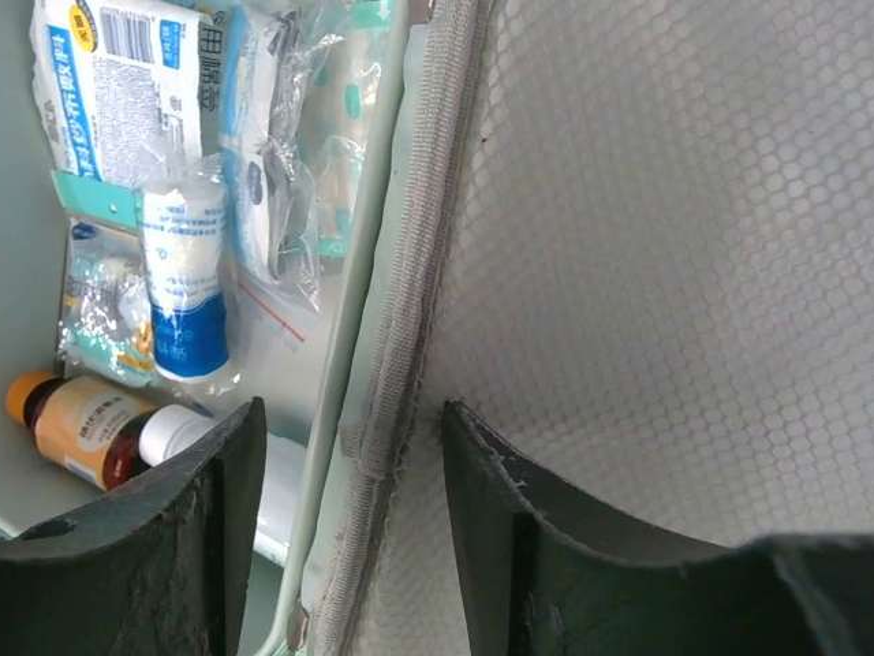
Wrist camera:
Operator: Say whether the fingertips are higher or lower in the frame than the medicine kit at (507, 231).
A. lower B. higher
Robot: A
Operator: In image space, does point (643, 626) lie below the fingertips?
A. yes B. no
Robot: A
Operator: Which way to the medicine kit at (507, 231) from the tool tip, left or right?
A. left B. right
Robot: B
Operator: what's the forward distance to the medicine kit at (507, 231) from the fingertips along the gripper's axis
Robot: 15 millimeters
